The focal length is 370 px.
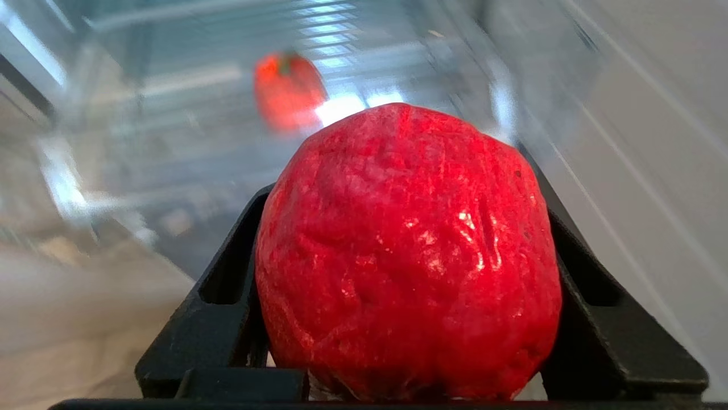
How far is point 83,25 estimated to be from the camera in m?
0.42

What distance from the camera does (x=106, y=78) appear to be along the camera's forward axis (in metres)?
0.45

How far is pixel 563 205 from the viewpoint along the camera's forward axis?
0.34 m
